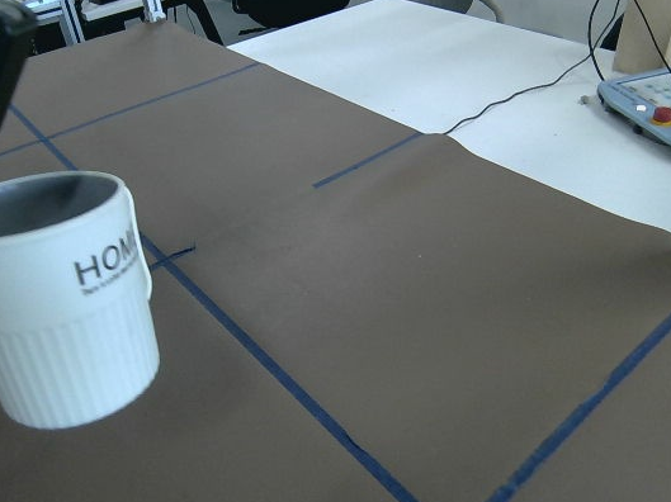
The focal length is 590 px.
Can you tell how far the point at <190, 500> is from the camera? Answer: 40.9 centimetres.
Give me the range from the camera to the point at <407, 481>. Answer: 41.3 centimetres.
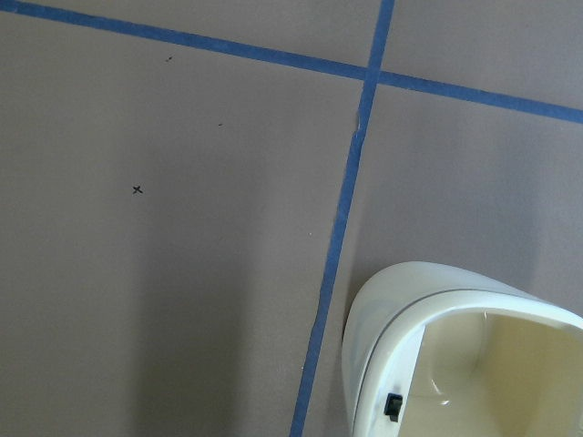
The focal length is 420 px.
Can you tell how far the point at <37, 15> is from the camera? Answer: 33.3 centimetres.
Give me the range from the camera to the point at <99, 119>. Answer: 33.8 centimetres.
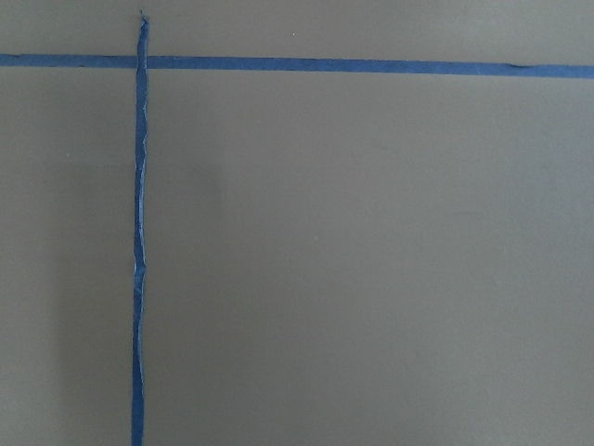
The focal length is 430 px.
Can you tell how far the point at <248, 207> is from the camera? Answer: 34.6 centimetres.
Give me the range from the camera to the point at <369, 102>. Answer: 34.3 centimetres.
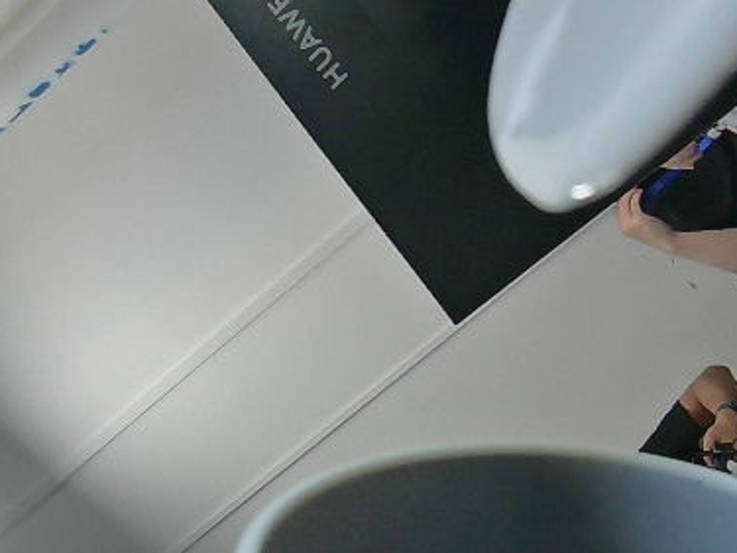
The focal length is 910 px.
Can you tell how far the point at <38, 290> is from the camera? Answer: 287.2 centimetres.
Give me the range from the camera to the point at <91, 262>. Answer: 284.0 centimetres.
